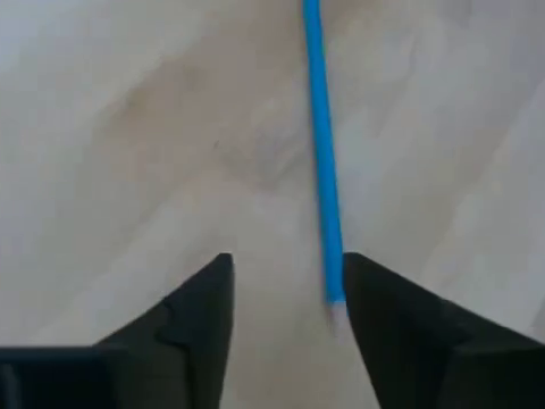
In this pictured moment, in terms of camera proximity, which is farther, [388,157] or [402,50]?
[402,50]

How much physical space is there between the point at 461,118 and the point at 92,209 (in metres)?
0.173

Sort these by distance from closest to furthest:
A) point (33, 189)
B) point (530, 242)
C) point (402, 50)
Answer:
point (33, 189) < point (530, 242) < point (402, 50)

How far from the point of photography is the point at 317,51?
18.3 cm

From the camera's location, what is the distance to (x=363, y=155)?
0.549ft

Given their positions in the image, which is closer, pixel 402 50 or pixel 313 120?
pixel 313 120

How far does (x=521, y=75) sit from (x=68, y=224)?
0.230 m

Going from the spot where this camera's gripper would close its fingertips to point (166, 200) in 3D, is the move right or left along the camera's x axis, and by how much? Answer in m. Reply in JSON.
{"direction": "left", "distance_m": 0.049}

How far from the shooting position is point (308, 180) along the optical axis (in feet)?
0.523

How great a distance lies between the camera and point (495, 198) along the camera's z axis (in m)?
0.169

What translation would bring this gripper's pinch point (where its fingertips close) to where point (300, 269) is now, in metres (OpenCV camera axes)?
(0.005, 0.006, 0.036)

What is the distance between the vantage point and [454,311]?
7.0 centimetres

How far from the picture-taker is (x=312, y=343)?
0.447ft

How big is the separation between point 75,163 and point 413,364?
141 millimetres

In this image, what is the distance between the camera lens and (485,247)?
160 mm

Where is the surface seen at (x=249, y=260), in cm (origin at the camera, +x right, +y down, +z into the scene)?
(-0.9, 2.2, 14.4)

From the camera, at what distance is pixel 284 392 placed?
0.423 ft

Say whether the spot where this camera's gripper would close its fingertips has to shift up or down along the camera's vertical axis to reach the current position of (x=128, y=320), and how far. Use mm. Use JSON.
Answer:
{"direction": "down", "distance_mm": 22}

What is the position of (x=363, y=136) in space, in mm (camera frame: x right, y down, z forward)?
(42, -31, 171)

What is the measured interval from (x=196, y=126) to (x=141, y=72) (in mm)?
38

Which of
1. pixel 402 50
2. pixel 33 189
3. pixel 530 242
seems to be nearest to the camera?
pixel 33 189

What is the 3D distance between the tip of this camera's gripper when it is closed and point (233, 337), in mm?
42

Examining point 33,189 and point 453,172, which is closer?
point 33,189

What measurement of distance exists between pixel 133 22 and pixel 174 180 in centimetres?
8.7

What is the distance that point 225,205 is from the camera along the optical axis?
0.150 meters

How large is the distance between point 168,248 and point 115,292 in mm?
25

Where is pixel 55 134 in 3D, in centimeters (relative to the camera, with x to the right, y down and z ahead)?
(-9.2, -2.9, 15.0)
